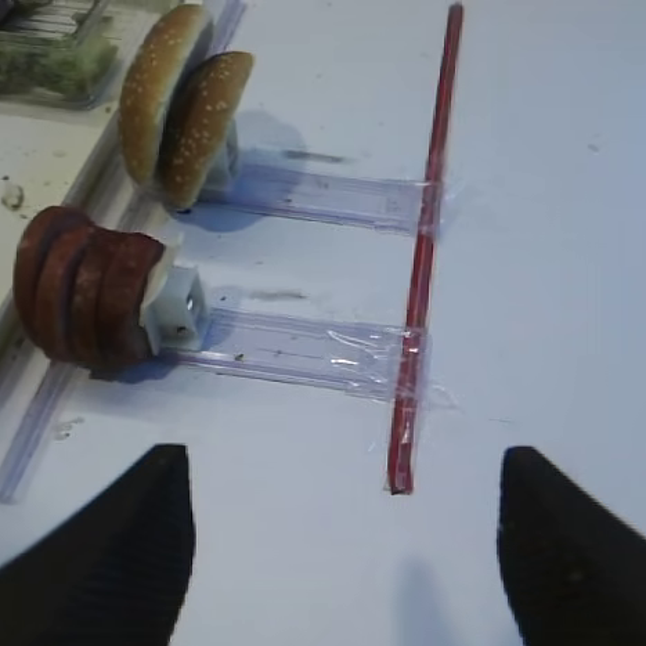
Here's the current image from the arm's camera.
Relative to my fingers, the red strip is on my right.
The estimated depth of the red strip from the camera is 30.2 cm.
